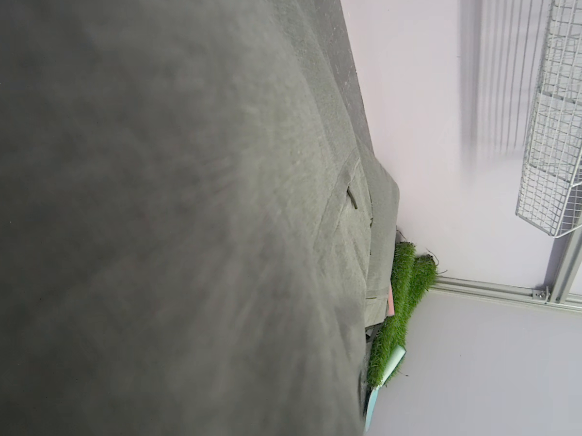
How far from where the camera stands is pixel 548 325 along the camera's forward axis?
818 mm

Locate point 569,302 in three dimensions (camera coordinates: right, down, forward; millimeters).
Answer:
(697, 199, 802)

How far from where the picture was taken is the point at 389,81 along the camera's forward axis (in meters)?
0.59

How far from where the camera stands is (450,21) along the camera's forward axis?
49.4 cm

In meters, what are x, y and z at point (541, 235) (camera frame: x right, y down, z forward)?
(0.561, 0.038, 0.723)

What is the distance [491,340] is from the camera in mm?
846

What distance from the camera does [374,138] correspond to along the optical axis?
698 millimetres

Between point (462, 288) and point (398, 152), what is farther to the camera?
point (462, 288)

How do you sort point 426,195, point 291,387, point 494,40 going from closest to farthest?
point 291,387 → point 494,40 → point 426,195

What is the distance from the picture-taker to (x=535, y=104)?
1.378 feet

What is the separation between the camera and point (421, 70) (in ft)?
1.84

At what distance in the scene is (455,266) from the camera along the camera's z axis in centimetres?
91.2

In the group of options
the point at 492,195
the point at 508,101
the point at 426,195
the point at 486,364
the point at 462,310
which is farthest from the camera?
the point at 462,310

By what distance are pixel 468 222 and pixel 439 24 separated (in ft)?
1.45

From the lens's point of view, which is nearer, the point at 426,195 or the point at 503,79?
the point at 503,79

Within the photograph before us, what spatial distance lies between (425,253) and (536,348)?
1.104 ft

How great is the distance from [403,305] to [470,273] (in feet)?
0.78

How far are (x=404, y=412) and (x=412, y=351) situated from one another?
0.491 feet

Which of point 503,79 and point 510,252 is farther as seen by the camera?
point 510,252

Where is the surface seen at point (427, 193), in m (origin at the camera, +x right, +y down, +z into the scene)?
(0.318, -0.052, 0.758)

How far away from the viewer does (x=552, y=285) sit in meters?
0.80

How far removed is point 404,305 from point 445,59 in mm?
550

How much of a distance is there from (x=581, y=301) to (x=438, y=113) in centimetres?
61.0
